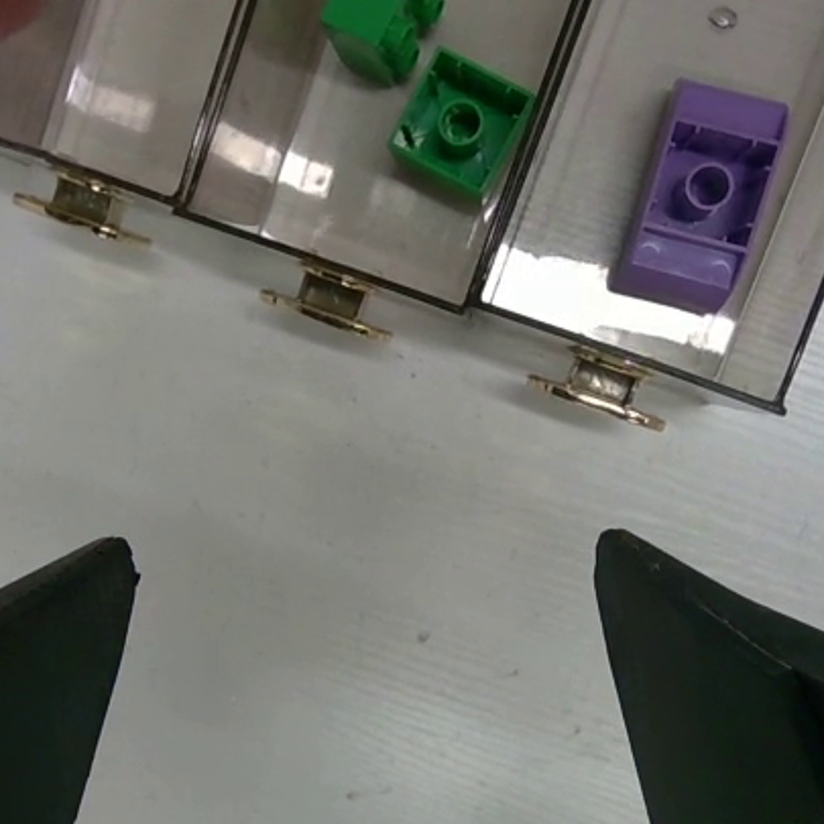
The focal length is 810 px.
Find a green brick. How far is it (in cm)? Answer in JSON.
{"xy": [383, 5], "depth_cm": 22.0}
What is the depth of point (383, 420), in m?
0.265
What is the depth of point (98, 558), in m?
0.135
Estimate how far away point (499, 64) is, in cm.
25.0
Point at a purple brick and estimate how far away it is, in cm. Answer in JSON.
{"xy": [723, 137], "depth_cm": 22.1}
